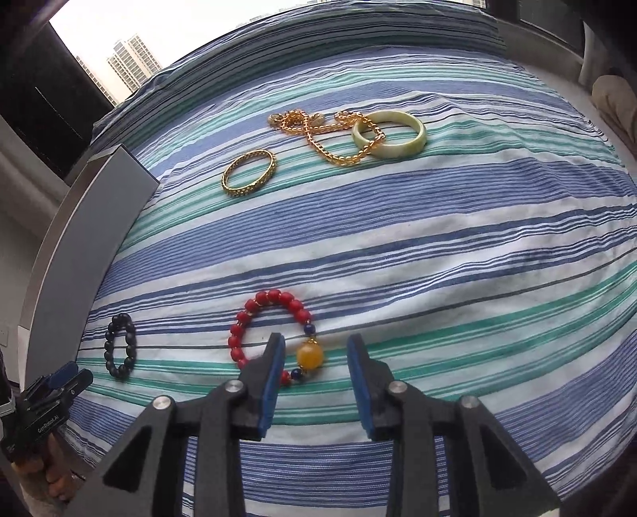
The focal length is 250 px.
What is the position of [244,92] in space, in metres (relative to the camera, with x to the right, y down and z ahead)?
(-0.143, -0.370, 0.378)

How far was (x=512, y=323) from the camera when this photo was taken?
12.3 cm

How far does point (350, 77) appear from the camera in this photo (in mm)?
297

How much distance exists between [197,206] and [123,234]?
6.23 inches

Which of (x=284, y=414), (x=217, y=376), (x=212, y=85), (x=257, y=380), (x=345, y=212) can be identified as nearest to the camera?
(x=257, y=380)

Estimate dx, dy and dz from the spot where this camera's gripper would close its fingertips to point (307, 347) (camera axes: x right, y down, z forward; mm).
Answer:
(-5, 9, 19)

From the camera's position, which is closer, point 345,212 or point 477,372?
point 477,372

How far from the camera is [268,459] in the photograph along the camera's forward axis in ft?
0.44

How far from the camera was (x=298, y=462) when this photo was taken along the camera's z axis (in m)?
0.13

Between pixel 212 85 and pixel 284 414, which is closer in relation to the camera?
pixel 284 414

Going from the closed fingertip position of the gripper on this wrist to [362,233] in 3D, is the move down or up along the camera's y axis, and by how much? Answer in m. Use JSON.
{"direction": "up", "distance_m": 0.068}

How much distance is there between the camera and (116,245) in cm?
27.9

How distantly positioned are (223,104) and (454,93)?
41.6cm

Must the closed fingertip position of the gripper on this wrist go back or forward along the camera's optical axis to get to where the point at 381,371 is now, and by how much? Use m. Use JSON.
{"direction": "back", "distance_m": 0.041}

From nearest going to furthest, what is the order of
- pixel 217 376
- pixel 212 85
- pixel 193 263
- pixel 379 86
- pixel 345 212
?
1. pixel 217 376
2. pixel 345 212
3. pixel 193 263
4. pixel 379 86
5. pixel 212 85

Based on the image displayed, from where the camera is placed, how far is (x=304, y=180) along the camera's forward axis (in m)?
0.22

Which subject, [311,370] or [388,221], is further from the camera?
[388,221]

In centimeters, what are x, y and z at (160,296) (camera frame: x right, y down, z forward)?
(-16.1, 2.3, 21.8)

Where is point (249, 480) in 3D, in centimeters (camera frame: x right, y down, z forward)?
(-4.8, 15.1, 12.7)

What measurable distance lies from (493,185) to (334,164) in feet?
0.50

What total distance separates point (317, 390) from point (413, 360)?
0.06 m

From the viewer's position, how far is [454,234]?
160 mm

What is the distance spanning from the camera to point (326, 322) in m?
0.16

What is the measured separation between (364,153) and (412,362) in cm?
18.0

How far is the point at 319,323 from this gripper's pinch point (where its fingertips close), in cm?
3.5

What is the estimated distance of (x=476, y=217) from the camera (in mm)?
159

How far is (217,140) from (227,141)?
0.03 metres
